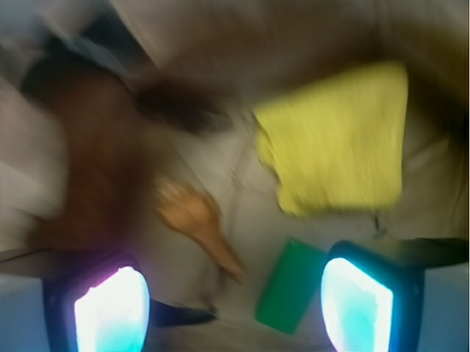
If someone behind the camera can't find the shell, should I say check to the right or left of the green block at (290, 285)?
left
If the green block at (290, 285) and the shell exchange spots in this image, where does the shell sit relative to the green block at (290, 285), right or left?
right
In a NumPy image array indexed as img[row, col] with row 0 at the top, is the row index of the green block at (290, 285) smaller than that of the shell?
no
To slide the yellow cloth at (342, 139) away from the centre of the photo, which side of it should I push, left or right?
left
